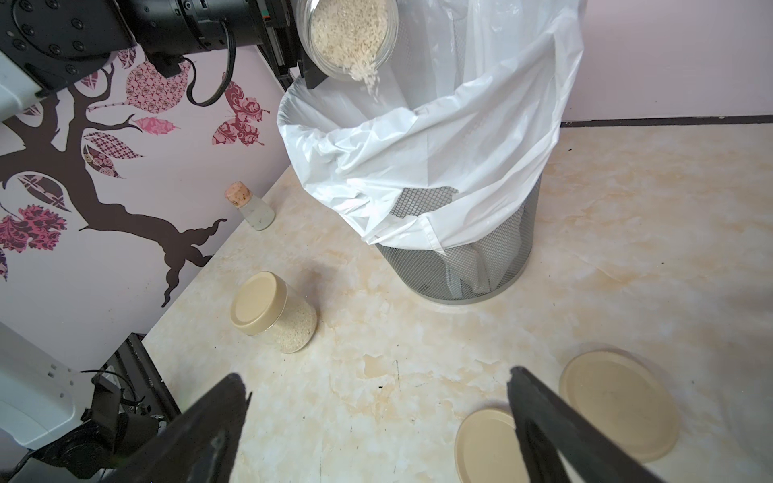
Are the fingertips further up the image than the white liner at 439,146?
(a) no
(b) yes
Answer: (a)
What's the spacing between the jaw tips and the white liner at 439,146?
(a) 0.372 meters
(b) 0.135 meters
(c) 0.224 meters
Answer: (b)
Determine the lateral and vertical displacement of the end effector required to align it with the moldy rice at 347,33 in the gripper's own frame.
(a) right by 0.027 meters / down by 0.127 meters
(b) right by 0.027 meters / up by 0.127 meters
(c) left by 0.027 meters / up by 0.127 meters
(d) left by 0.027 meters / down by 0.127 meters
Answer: (c)
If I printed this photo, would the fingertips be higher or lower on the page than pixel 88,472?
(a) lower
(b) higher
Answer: (b)
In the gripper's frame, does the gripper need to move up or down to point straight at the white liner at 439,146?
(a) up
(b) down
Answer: (a)
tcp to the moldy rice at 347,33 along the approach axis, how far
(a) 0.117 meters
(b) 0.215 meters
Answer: (b)
